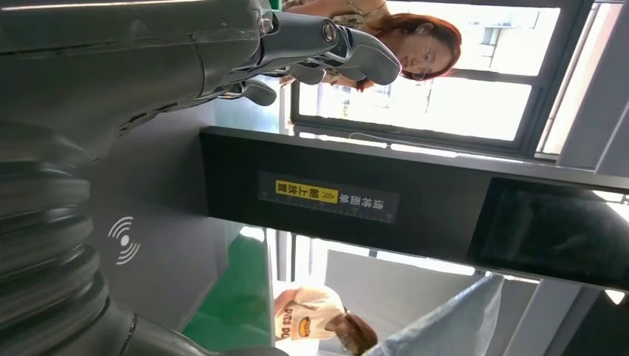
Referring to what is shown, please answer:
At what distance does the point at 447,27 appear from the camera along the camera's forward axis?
0.880m

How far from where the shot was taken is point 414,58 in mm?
921
